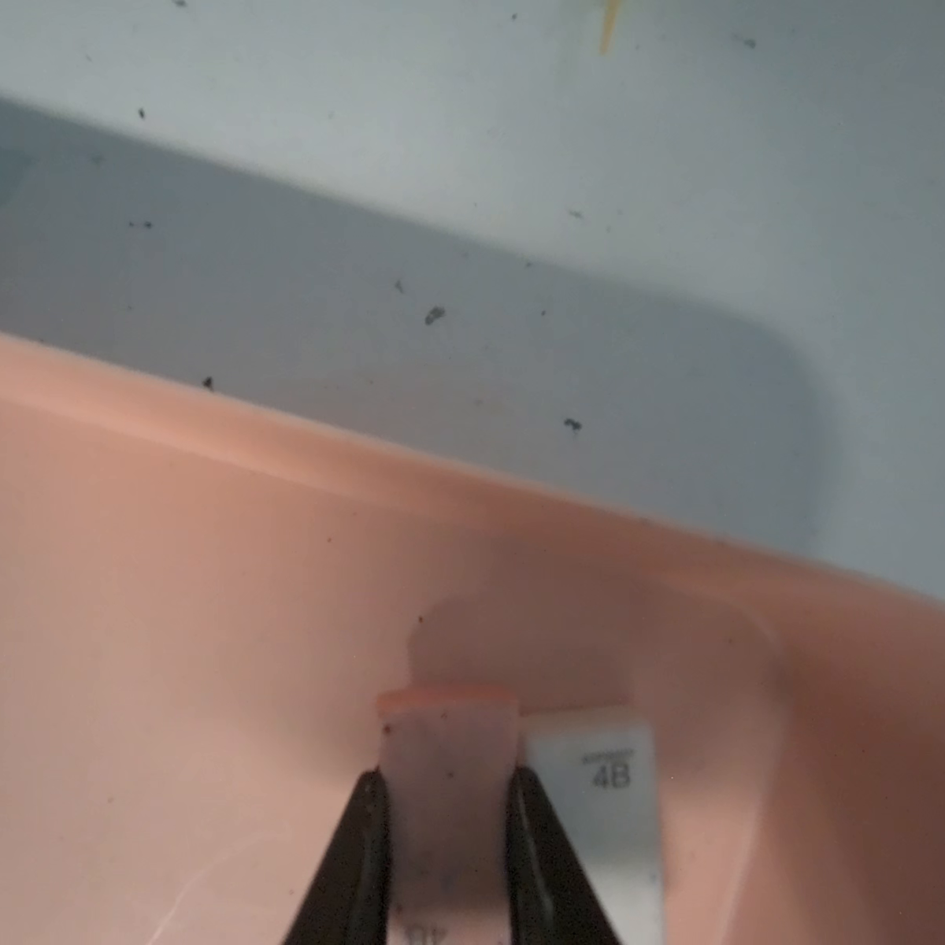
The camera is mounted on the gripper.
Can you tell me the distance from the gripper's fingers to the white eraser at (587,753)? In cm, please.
2.8
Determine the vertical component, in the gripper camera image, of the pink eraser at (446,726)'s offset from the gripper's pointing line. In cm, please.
1.4 up
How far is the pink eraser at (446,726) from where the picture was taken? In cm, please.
9.0
